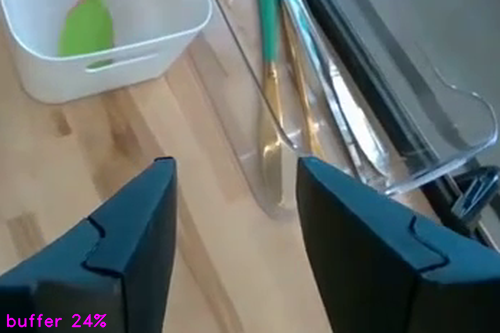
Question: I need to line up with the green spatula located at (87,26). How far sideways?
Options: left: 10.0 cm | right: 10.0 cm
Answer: left: 10.0 cm

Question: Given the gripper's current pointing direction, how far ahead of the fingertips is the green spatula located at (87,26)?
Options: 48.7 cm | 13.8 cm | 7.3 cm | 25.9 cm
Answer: 25.9 cm

